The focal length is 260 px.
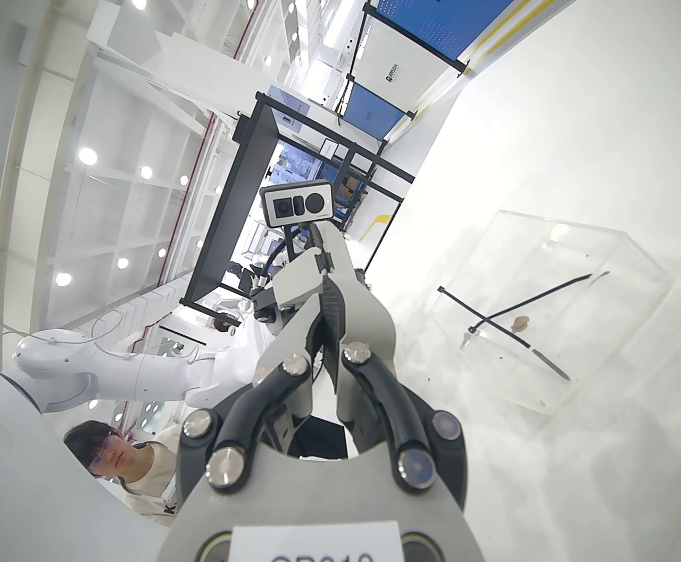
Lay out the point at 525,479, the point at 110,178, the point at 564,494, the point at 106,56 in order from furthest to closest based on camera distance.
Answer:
the point at 110,178 > the point at 106,56 > the point at 525,479 > the point at 564,494

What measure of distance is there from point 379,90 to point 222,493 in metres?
3.518

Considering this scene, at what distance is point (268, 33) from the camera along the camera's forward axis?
3291 mm

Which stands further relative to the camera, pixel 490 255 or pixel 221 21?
pixel 221 21

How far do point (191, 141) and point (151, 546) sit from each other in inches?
163.06

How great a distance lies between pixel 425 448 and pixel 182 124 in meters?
4.041

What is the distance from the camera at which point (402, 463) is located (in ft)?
0.197

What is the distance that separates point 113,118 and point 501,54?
125.28 inches

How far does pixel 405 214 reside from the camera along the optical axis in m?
0.504

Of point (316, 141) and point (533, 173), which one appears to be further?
point (316, 141)

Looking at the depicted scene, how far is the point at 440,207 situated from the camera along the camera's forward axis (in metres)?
0.383

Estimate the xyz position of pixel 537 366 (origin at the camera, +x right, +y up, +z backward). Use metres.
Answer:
(0.132, -0.056, -0.165)

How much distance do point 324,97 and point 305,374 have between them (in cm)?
549.6

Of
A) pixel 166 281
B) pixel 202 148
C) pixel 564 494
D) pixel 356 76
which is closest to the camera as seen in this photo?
pixel 564 494

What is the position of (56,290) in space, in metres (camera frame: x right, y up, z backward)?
(-2.769, -0.096, -2.415)

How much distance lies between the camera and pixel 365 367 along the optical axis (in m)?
0.079

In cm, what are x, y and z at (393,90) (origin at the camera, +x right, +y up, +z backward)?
(62.8, 205.7, -270.9)

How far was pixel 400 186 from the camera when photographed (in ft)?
7.707

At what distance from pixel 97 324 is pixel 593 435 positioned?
13.271ft

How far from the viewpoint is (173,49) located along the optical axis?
6.516ft

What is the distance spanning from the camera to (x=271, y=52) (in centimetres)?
353.4

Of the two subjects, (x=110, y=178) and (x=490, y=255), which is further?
(x=110, y=178)

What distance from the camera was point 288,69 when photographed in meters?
4.153
